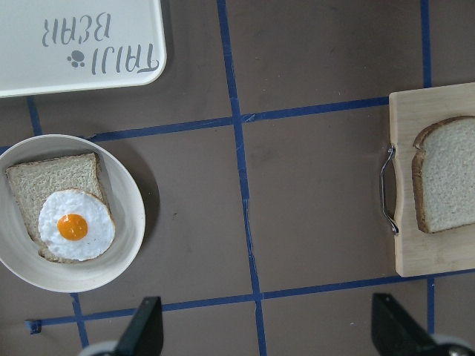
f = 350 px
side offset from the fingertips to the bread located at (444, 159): 23.2 cm to the right.
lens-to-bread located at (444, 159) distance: 41.1 cm.
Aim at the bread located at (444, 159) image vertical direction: Up.
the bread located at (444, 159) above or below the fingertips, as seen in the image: Above.
